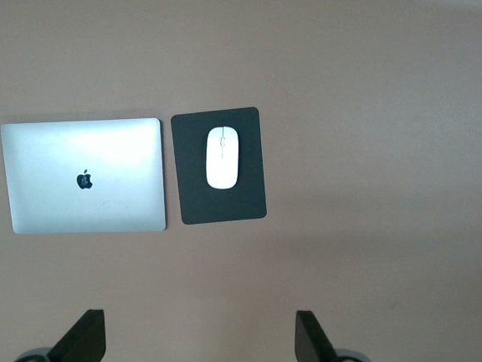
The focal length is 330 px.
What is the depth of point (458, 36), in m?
0.58
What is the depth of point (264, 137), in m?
0.61
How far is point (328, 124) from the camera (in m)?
0.60
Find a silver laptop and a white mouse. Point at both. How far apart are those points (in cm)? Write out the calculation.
Silver laptop: at (80, 176), depth ~ 61.3 cm
White mouse: at (222, 142), depth ~ 58.9 cm
Gap across the image ~ 27.5 cm
Depth gap = 61.3 - 58.9 = 2.4 cm
Straight-line distance = sqrt(gap across the image**2 + depth gap**2) = sqrt(27.5**2 + 2.4**2) = 27.6 cm
